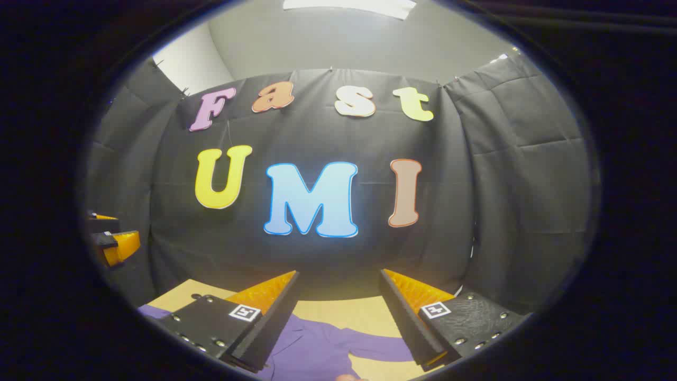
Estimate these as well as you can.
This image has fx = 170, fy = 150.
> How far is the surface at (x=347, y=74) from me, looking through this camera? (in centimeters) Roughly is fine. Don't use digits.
seventy-six centimetres
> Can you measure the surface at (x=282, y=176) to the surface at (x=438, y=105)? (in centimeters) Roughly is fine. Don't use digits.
ninety-eight centimetres
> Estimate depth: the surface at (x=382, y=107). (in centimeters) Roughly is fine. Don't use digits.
seventy-two centimetres
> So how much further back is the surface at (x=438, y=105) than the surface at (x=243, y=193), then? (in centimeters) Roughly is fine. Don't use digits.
seventeen centimetres
